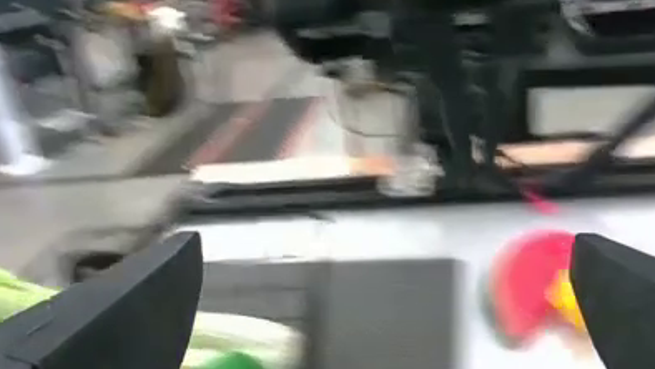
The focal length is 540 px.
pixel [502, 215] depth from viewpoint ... 0.61m
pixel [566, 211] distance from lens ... 0.59m
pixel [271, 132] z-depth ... 3.51m
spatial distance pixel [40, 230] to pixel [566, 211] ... 2.79m
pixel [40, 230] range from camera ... 2.77m
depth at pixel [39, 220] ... 2.88m
